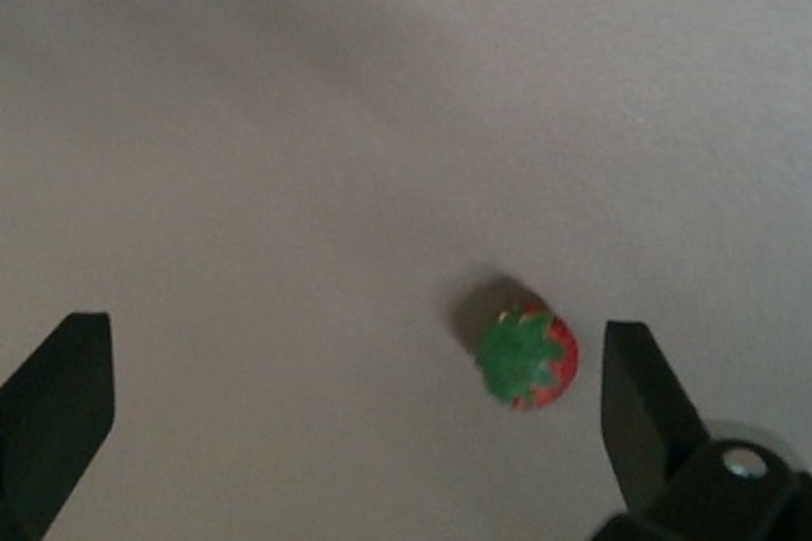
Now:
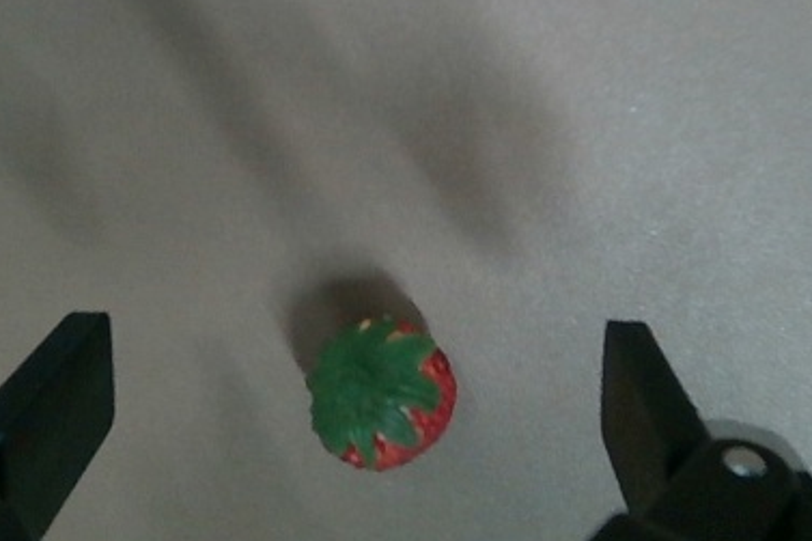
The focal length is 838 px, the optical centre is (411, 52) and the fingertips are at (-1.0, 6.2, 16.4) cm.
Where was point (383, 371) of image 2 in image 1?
[522, 344]
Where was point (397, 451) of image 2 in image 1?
[547, 392]
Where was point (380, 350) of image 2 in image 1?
[515, 330]
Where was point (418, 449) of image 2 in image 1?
[560, 388]
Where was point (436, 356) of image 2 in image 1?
[555, 324]
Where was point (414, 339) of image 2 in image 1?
[537, 316]
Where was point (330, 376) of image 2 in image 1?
[490, 355]
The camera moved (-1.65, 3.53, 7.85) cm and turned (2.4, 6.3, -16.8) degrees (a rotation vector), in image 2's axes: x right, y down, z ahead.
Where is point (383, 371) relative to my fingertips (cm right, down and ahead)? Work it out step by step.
Same point in image 1: (522, 344)
Lens distortion: small
Without the rotation = (522, 344) rotated by (-2.4, -6.3, 16.8) degrees = (336, 389)
Disparity in x = 336 - 383 = -47 px
Pixels from centre = 336 - 411 = -75 px
Depth = (focal length * move right - pixels from centre * move ahead) / disparity = (838 * (-1.65) - (-75) * 7.85) / (-47) = (-1382.7 - (-588.75)) / (-47) = -793.95 / (-47) = 16.9 cm
Right of the camera = (x - centre x) * depth / focal length = (383 - 411) * 16.9 / 838 = -0.6 cm
Down from the camera = (y - centre y) * depth / focal length = (371 - 52) * 16.9 / 838 = 6.4 cm
From the fingertips = (right, down, depth) - fingertips = (-0.6, 6.4, 16.9) - (-1.0, 6.2, 16.4) = (0.4, 0.2, 0.5) cm
Is that point where the fingertips would close? yes
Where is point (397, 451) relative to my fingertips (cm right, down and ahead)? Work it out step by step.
Same point in image 1: (547, 392)
Lens distortion: small
Without the rotation = (547, 392) rotated by (-2.4, -6.3, 16.8) degrees = (347, 443)
Disparity in x = 347 - 397 = -50 px
Pixels from centre = 347 - 411 = -64 px
Depth = (focal length * move right - pixels from centre * move ahead) / disparity = (838 * (-1.65) - (-64) * 7.85) / (-50) = (-1382.7 - (-502.4)) / (-50) = -880.3 / (-50) = 17.6 cm
Right of the camera = (x - centre x) * depth / focal length = (397 - 411) * 17.6 / 838 = -0.3 cm
Down from the camera = (y - centre y) * depth / focal length = (451 - 52) * 17.6 / 838 = 8.4 cm
From the fingertips = (right, down, depth) - fingertips = (-0.3, 8.4, 17.6) - (-1.0, 6.2, 16.4) = (0.7, 2.2, 1.2) cm
Is that point where the fingertips would close? no
